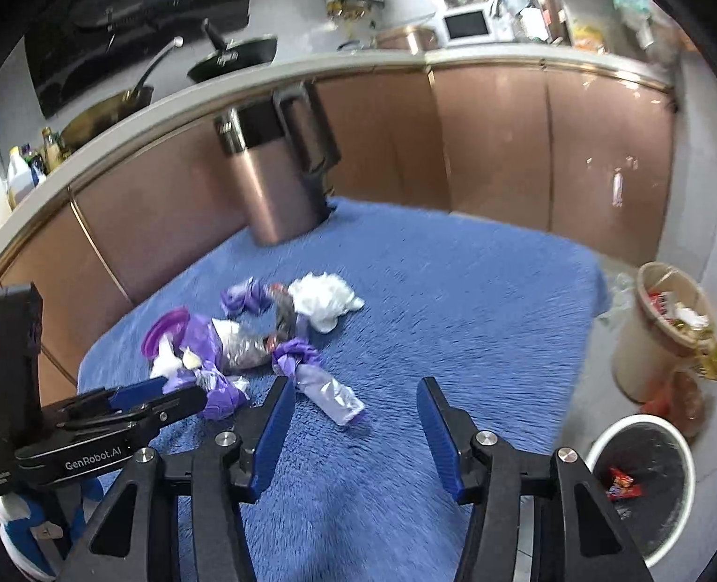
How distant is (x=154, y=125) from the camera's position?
388 millimetres

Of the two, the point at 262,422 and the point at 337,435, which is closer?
the point at 262,422

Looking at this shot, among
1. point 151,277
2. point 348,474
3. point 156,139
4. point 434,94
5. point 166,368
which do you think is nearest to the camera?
point 348,474

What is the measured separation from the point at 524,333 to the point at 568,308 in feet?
0.19

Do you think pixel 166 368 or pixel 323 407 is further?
pixel 166 368

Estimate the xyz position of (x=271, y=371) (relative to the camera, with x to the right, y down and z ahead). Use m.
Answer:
(-0.076, 0.069, 0.236)

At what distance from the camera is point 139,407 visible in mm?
118

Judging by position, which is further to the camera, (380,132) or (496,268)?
(380,132)

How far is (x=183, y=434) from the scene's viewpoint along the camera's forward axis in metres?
0.20

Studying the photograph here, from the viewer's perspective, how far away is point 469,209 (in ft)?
3.78

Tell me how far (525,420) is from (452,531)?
82mm

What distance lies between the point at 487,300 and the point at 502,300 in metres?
0.01

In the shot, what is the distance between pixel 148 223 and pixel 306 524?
58.2 cm

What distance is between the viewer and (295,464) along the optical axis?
6.40 inches

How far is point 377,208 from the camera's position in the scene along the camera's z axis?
46.5cm

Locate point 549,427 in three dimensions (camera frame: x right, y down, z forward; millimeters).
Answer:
(120, 83, 136)

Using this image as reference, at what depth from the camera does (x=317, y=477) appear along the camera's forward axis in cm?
15.2

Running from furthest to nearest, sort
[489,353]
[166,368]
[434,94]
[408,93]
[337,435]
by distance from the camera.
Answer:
1. [434,94]
2. [408,93]
3. [166,368]
4. [489,353]
5. [337,435]

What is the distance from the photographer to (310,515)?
131 millimetres

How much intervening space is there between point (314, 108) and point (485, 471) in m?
0.43

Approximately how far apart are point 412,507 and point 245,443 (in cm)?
11.2

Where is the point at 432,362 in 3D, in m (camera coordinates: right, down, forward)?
(0.055, 0.053, 0.205)

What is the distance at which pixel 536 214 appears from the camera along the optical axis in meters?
0.92
